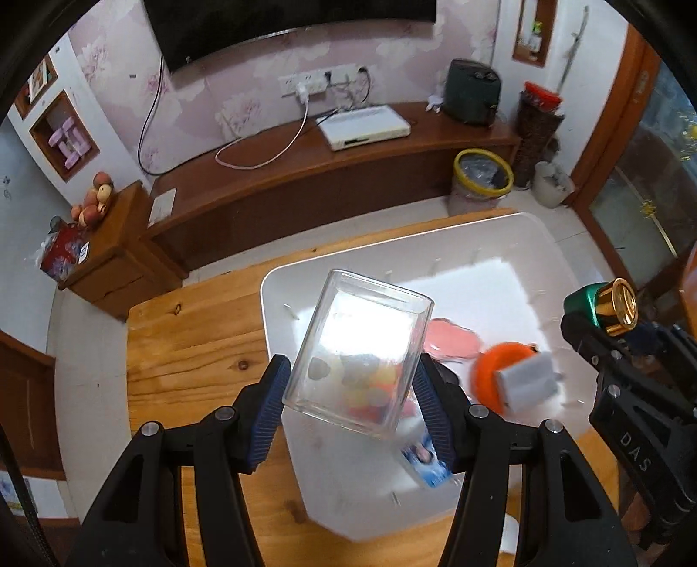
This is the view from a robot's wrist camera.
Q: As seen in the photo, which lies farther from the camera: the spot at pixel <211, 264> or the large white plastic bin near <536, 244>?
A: The spot at pixel <211, 264> is more distant.
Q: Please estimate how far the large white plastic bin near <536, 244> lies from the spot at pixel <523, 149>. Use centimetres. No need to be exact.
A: Just about 123cm.
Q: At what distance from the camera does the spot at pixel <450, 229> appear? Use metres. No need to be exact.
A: The depth is 0.25m.
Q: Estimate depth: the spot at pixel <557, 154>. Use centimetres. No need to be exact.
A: Looks like 106cm.
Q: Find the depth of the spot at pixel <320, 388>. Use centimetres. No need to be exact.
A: It's roughly 10cm from the lens.
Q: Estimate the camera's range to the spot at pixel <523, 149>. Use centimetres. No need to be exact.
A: About 102cm.
